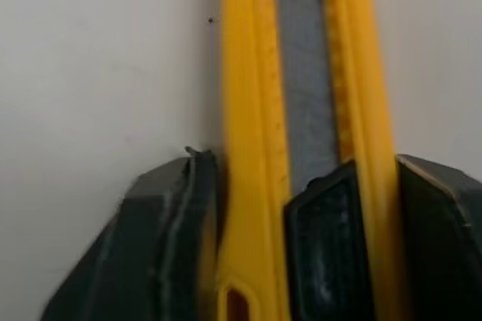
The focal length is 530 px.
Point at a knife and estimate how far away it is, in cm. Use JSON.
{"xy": [310, 98], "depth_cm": 10.2}
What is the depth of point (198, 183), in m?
0.084
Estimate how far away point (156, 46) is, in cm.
10.7
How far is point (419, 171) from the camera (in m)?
0.085
